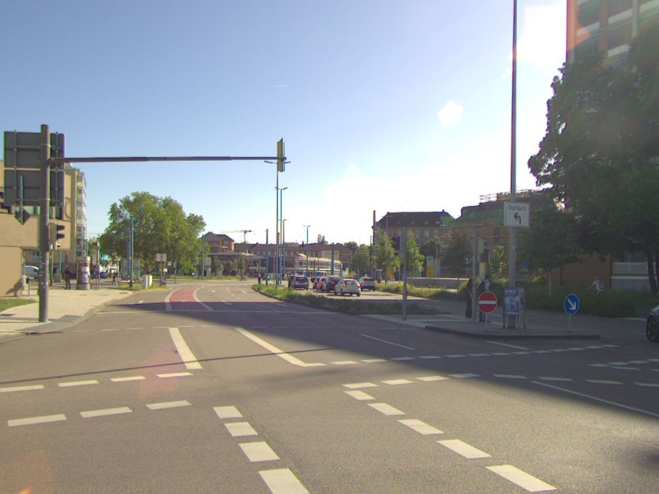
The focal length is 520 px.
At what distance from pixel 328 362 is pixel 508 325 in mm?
8567

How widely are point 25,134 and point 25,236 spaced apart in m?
15.7

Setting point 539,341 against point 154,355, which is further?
point 539,341

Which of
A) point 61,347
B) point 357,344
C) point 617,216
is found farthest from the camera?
point 617,216

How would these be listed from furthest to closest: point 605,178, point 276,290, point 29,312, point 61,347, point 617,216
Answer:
point 276,290, point 605,178, point 617,216, point 29,312, point 61,347

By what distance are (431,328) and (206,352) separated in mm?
8510

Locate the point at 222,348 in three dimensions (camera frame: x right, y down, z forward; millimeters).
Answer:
(-2100, 1895, 9907)

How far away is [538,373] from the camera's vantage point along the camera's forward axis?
873 centimetres

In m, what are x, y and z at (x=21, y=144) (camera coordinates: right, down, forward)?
(-10.17, -3.25, 16.44)

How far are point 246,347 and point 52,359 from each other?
358 cm

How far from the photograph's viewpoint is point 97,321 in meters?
15.2

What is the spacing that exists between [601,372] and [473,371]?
2386mm

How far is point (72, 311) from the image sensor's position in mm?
19018

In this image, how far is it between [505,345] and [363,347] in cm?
365

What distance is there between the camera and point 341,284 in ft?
148

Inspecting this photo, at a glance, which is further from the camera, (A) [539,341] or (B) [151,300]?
(B) [151,300]

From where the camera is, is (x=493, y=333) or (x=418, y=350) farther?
(x=493, y=333)

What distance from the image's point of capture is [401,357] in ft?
32.2

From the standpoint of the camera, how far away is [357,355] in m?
9.66

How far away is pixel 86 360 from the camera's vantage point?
8.37m

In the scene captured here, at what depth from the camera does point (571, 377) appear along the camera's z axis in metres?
8.48

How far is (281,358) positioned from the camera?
29.8 ft

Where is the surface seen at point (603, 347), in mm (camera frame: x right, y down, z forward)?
(6492, 2322, 13004)
